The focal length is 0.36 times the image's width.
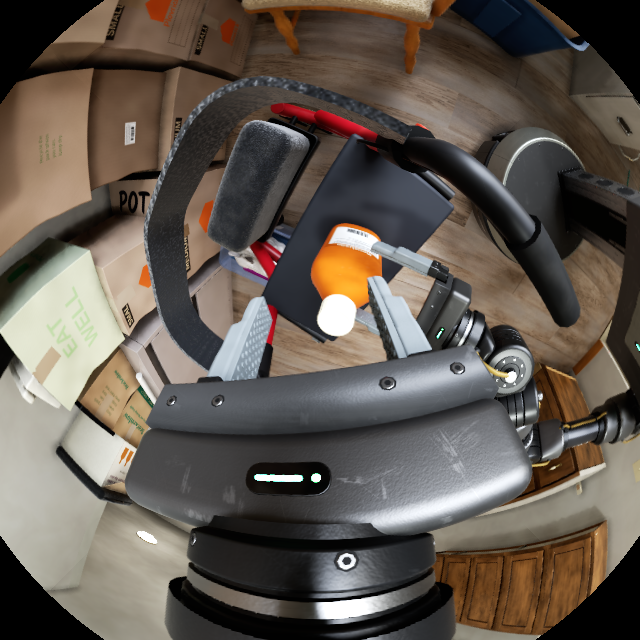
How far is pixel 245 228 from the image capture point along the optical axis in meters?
0.499

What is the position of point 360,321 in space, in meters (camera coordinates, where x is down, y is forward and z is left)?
(0.002, 0.333, -0.059)

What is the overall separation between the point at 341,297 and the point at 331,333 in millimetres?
41

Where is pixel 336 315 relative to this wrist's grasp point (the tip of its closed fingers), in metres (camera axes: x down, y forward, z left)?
(0.009, 0.084, -0.019)

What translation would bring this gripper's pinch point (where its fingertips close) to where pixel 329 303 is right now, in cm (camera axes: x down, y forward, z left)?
(-0.4, 8.8, -1.2)

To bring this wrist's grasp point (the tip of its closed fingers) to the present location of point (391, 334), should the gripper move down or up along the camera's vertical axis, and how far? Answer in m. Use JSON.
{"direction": "down", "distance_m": 0.019}

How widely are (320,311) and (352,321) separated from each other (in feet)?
0.114

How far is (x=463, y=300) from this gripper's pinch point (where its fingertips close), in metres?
0.168

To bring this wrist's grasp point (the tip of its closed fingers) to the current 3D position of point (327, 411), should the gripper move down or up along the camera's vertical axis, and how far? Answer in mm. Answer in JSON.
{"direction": "down", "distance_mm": 36}

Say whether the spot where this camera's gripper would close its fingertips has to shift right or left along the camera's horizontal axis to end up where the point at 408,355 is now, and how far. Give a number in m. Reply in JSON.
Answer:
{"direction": "right", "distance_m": 0.034}

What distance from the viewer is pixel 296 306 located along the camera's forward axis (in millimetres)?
573

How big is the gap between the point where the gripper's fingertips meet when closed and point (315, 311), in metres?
0.419

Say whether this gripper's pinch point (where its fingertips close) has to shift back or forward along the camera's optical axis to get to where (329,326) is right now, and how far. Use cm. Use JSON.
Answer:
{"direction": "forward", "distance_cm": 9.5}

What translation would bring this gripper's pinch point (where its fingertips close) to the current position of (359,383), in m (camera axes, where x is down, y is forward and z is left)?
(0.030, -0.092, -0.013)

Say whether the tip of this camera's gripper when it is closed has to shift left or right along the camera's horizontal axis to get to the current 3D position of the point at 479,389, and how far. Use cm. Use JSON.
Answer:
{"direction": "right", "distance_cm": 4.3}

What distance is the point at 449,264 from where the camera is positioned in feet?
3.083

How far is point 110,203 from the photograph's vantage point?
0.629m

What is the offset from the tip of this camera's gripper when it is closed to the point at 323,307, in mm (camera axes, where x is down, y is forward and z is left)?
(0, 89, -6)

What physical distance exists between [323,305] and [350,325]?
0.035m

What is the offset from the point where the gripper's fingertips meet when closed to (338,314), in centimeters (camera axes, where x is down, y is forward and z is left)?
(0.8, 8.3, -2.1)
